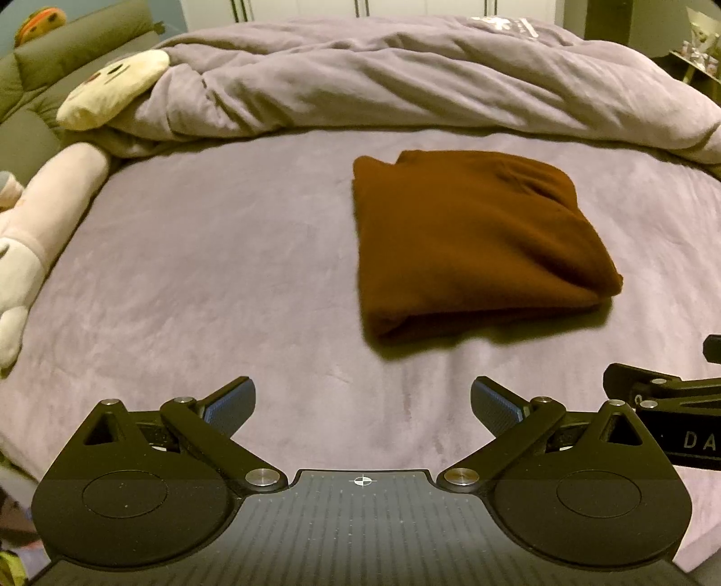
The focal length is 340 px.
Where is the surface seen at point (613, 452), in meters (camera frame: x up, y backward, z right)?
(-0.036, -0.057, 0.059)

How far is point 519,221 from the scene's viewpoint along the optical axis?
0.258 meters

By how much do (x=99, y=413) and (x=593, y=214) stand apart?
0.478 m

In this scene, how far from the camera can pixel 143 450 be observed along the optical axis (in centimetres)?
6.1

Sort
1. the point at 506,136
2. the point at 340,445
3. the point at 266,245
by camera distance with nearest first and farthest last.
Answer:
the point at 340,445, the point at 266,245, the point at 506,136

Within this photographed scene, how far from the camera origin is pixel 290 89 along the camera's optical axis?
0.483 m

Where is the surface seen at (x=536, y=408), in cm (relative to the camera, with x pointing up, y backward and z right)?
(-3.4, -9.1, 5.4)

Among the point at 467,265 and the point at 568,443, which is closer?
the point at 568,443

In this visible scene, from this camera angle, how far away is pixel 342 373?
0.264 metres

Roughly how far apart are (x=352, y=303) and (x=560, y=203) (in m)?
0.222

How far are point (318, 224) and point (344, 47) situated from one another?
0.450 m

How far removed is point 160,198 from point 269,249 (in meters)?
0.274

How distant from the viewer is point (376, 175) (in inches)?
14.25

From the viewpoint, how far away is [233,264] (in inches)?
13.83

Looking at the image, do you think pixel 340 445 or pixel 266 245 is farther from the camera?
pixel 266 245

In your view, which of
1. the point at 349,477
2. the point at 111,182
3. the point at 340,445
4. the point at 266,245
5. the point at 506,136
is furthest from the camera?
the point at 111,182

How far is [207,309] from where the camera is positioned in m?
0.316

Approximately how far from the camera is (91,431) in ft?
0.213

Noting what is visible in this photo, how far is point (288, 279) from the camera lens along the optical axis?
0.330m

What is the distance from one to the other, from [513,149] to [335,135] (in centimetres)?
28.5

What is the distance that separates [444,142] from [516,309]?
0.322 m

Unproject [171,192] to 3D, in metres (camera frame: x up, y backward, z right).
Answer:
(0.174, -0.469, -0.309)

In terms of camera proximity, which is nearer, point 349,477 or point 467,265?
point 349,477
